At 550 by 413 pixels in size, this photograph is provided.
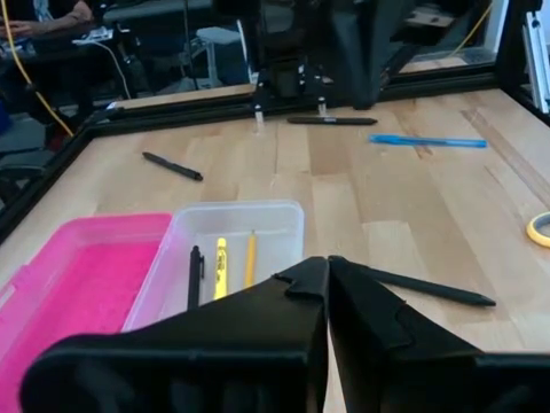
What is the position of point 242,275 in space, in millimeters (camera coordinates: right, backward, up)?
(-31, -350, -65)

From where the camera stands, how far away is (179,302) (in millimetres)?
335

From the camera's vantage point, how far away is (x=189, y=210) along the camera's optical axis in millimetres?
386

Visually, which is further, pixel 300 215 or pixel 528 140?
pixel 528 140

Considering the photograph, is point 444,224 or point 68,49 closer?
point 444,224

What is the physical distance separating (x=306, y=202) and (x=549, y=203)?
0.253 metres

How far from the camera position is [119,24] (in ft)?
3.027

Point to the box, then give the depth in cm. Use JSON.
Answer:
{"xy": [236, 259], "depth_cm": 36.7}

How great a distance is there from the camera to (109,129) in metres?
0.664

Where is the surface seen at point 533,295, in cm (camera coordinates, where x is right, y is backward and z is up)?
(20.9, -29.3, -7.2)

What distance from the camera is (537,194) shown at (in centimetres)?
38.6

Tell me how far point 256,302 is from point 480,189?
412 mm

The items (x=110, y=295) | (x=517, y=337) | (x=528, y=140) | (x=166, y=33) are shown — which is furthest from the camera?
(x=166, y=33)

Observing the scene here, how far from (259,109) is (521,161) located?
38.6 cm

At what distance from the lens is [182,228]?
38.2 cm

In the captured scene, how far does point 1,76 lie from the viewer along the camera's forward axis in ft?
5.499

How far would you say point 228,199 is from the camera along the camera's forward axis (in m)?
0.462

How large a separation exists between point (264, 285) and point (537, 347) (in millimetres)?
275
